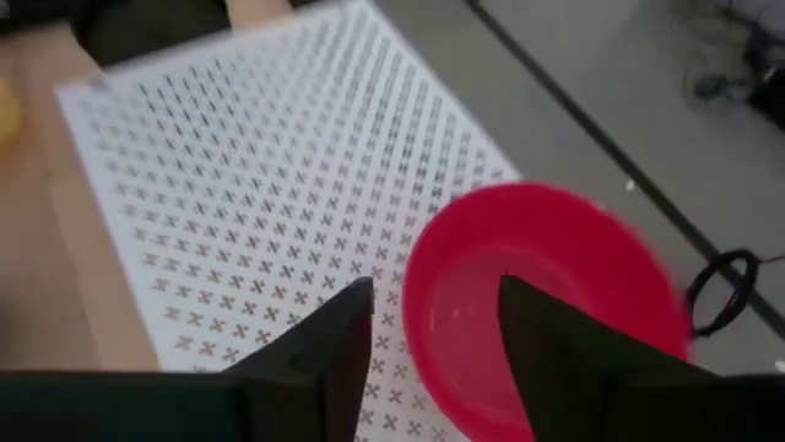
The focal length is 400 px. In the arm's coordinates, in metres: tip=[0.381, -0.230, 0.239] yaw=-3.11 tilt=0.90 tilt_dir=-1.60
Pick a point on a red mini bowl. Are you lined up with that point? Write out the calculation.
Red mini bowl: at (524, 231)
Going straight down, the gripper lands at: (402, 363)
Error right in the image ≈ 0.063 m
Error up in the image ≈ 0.064 m
Image right, in the arm's axes = (cos(yaw), sin(yaw)) = (cos(-3.11), sin(-3.11)) = (-1.000, -0.032)
Image up, in the arm's axes = (-sin(yaw), cos(yaw)) = (0.032, -1.000)
Move = error right · image right + error up · image up = 0.063 · (-1.000, -0.032) + 0.064 · (0.032, -1.000) = (-0.061, -0.066) m
Goal = tip + move = (0.381, -0.230) + (-0.061, -0.066) = (0.320, -0.296) m
Distance to move = √((-0.061)² + (-0.066)²) = 0.090 m
Lined up (within 0.02 m)? 0.090 ≥ 0.02, so no
